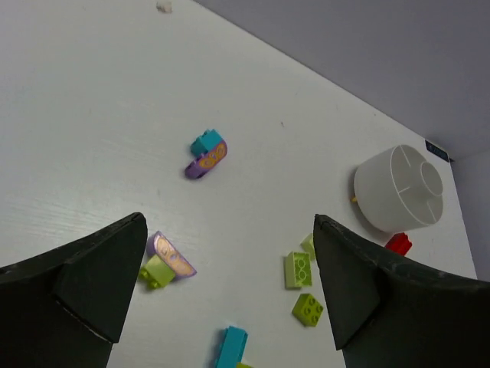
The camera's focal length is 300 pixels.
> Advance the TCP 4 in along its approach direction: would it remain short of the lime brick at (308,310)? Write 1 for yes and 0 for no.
0
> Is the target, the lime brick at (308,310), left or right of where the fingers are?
right
